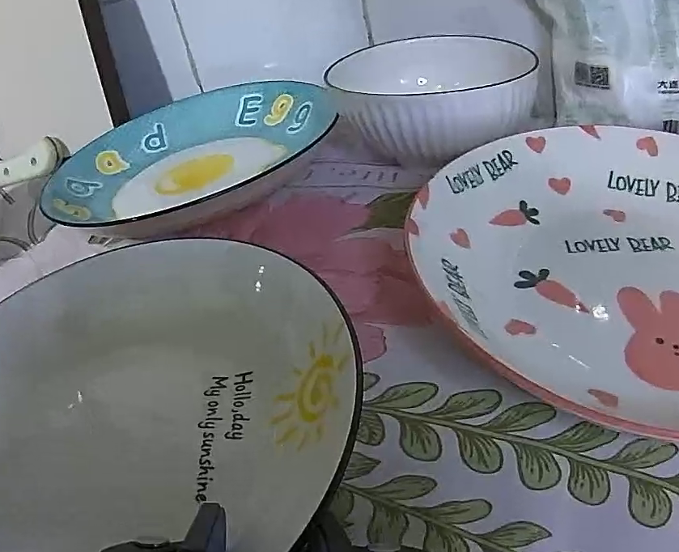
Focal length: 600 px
Nearer to camera: the point at (91, 17), or the point at (546, 299)?

point at (546, 299)

Say which is more distant from the camera: the point at (312, 32) or the point at (24, 427).

point at (312, 32)

Depth check: which is nearer the camera, the point at (644, 517) or the point at (99, 300)?

point at (644, 517)

Give the depth of the point at (146, 288) relative to the camera. (Unit: centimetres)

22.9

Measure how far the point at (91, 17) and the point at (24, 427) are from each other. (Unit: centimetres)

34.7

